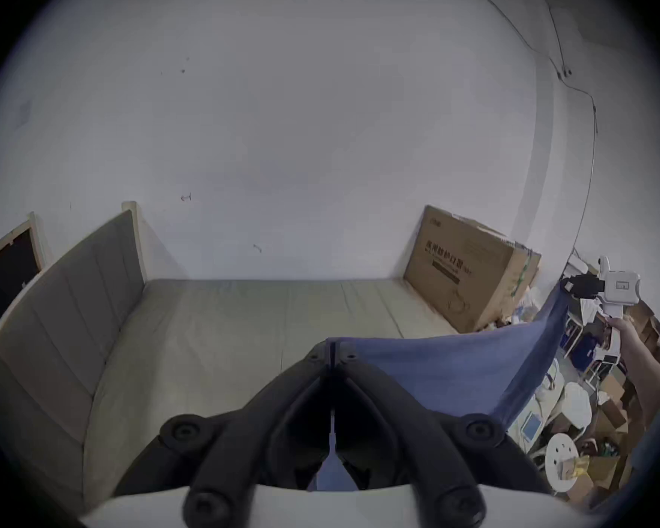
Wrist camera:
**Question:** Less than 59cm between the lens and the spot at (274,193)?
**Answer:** no

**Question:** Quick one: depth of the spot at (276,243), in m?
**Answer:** It's roughly 0.979m from the lens.

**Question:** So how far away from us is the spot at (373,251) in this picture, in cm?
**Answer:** Estimated at 118.5cm.

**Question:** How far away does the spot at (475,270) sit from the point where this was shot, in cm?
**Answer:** Depth: 86.8cm.

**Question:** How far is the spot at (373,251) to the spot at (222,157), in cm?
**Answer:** 89.8cm

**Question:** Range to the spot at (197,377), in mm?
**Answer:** Maybe 493mm.

